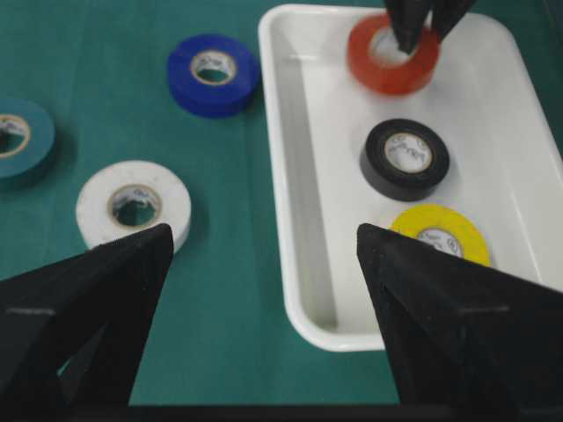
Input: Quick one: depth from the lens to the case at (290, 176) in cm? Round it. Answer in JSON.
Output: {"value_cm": 42}
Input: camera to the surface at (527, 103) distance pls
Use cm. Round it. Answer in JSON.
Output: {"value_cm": 46}
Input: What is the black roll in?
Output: The white tray
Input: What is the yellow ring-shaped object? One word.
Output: Tape
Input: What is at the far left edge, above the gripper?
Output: A teal roll of tape
